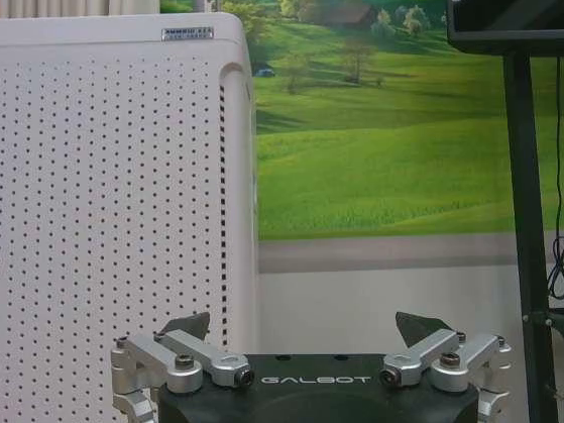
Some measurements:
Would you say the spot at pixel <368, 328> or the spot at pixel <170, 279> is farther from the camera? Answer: That's the spot at pixel <368, 328>.
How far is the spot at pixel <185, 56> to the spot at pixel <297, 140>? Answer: It comes to 557 millimeters.
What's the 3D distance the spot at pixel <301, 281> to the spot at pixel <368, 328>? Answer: About 212 millimeters.
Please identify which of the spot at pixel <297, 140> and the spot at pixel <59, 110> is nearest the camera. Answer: The spot at pixel <59, 110> is the nearer one.
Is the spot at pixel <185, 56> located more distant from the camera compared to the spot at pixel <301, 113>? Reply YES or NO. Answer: NO
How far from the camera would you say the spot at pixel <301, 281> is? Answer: Somewhere near 1027 millimeters.
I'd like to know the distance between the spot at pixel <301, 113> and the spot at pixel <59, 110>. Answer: Just about 662 millimeters.
